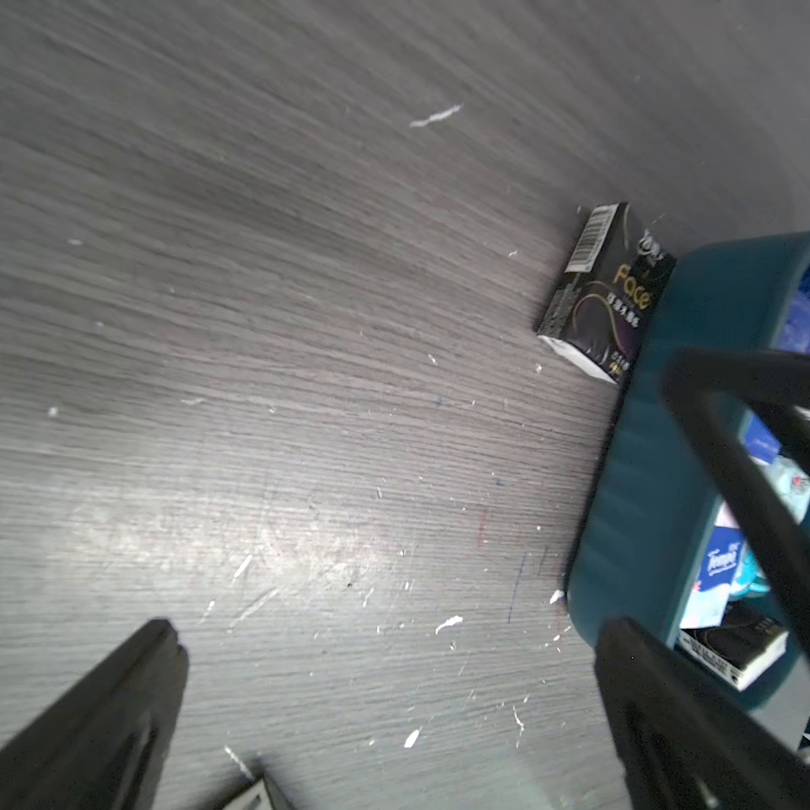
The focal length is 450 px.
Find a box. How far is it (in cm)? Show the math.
Position in the image: (619, 268)
Endpoints: (565, 269), (655, 309)
Apparent span = sqrt((655 - 565)^2 + (309 - 269)^2) = 98 px
Physical span: about 4.7 cm
Depth = focal length * physical span / apparent span = 450 * 4.7 / 98 = 21.6 cm
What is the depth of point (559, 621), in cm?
26.8
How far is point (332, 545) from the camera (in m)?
0.19
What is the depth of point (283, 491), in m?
0.17
